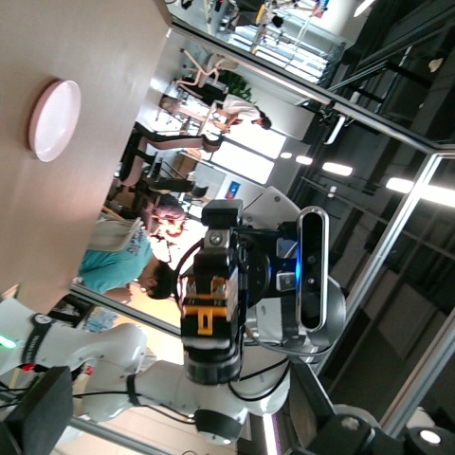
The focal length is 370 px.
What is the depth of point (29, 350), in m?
0.861
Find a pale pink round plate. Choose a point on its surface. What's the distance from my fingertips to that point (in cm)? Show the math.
Where the fingertips would meet: at (183, 370), depth ≈ 16.4 cm
Pale pink round plate: at (55, 116), depth ≈ 75.9 cm
Forward = object depth − fingertip depth = 75.9 − 16.4 = 59.5 cm
Right of the fingertips ≈ -30.5 cm
Down from the fingertips ≈ -30.2 cm
Distance = √(forward² + right² + down²) = √(59.5² + (-30.5)² + (-30.2)²) = 73.4 cm
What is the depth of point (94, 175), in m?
1.204
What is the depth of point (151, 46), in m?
1.221
